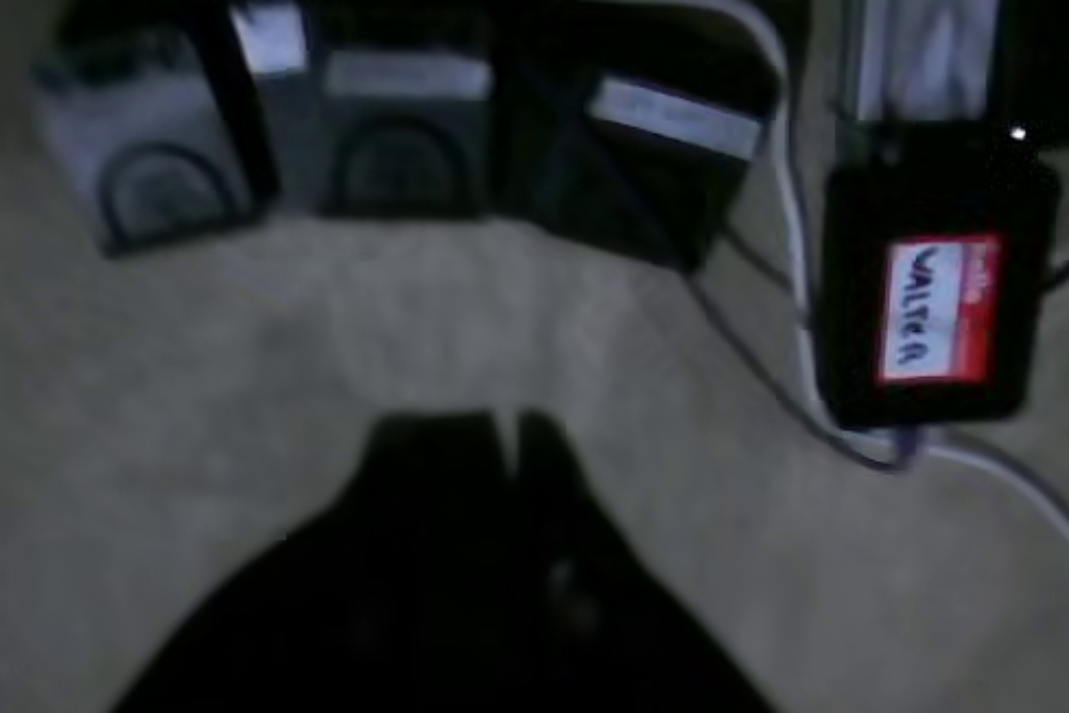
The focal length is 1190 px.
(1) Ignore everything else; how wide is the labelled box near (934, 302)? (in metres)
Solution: 0.105 m.
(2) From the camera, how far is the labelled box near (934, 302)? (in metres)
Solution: 0.585 m.
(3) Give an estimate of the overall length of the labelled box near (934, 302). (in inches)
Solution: 6.0 in.
